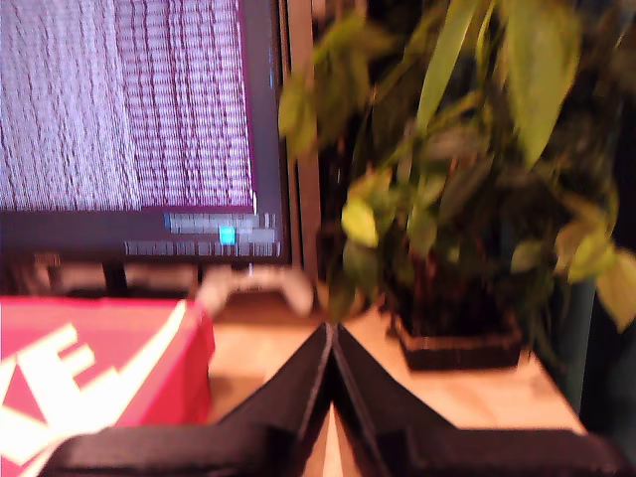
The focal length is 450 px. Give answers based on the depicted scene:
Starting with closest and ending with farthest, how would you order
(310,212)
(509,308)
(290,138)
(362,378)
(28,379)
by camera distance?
1. (362,378)
2. (28,379)
3. (290,138)
4. (509,308)
5. (310,212)

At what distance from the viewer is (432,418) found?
0.264 ft

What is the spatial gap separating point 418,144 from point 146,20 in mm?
280

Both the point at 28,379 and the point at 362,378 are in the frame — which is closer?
the point at 362,378

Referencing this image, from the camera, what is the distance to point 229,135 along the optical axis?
451mm

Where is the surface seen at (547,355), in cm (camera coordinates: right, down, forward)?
(25.6, 13.4, 52.2)

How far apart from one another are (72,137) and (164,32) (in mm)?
150

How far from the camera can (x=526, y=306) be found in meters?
0.510

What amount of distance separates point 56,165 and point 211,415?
309mm

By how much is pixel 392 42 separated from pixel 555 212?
0.753 ft

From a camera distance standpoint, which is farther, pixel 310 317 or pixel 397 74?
pixel 310 317

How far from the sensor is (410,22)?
48.7 centimetres

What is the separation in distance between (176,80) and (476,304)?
1.385 feet

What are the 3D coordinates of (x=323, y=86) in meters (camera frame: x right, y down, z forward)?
(0.000, -0.155, 0.463)

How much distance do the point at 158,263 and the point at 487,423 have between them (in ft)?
1.232

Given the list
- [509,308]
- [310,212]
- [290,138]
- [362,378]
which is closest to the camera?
[362,378]

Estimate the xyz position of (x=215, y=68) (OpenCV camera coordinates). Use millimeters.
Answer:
(-103, -162, 432)

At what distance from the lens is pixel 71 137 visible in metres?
0.472

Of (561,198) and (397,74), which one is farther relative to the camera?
(397,74)

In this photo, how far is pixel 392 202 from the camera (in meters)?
0.435

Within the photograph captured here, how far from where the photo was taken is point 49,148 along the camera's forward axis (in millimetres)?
480

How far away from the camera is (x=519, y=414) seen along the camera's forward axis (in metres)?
0.430

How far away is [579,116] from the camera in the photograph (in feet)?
1.335
